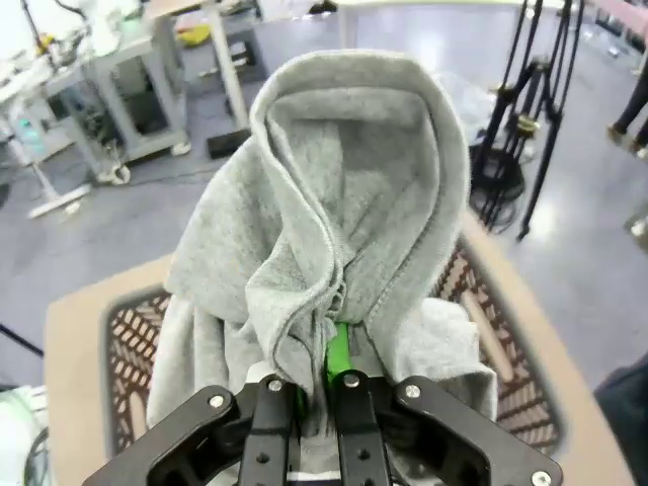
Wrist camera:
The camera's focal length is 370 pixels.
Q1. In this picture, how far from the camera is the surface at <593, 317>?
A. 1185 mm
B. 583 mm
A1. A

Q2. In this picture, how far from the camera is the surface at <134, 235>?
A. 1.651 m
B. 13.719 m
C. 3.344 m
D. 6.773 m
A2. A

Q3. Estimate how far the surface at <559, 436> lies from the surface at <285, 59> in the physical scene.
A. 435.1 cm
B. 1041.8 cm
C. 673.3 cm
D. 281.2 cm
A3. D

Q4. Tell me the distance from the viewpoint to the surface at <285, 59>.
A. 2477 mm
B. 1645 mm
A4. A

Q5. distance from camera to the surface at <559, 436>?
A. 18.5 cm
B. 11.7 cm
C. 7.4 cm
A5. A

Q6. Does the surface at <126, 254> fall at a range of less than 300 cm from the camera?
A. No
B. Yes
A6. B

